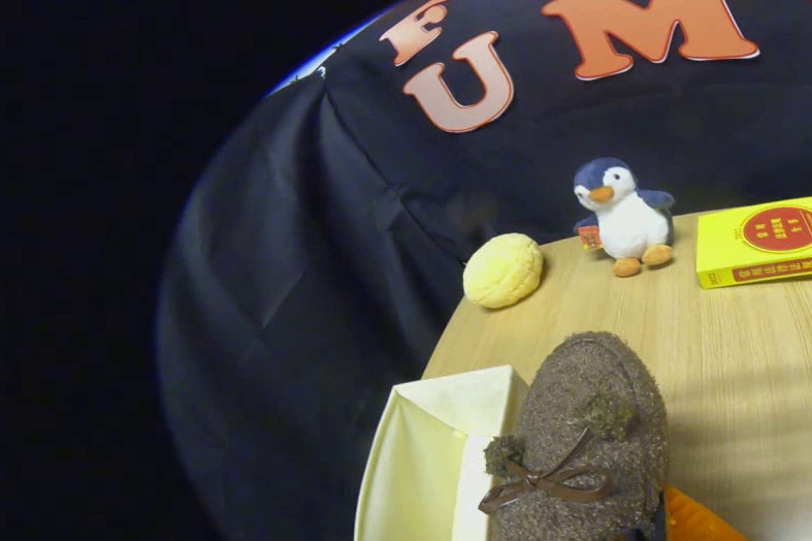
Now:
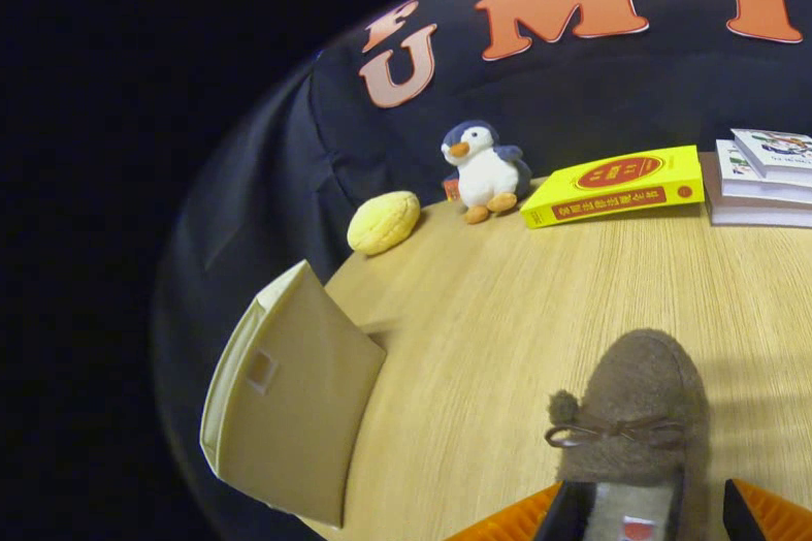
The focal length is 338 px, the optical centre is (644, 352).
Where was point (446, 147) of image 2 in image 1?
[583, 190]
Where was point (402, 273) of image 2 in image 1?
[559, 333]
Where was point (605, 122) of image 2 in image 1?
[726, 158]
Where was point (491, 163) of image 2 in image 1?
[639, 210]
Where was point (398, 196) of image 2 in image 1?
[517, 242]
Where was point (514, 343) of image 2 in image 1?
[757, 421]
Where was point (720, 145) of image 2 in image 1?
out of view
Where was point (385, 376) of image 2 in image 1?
hidden
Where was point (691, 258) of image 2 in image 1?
out of view
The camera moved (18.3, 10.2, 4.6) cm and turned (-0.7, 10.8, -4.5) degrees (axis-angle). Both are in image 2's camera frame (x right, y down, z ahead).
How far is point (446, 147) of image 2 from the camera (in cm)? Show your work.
In image 1: (583, 190)
Lens distortion: too large to triangulate
Depth by eye ~ 41.4 cm
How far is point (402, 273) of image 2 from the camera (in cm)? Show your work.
In image 1: (559, 333)
Lens distortion: too large to triangulate
Depth by eye ~ 46.7 cm
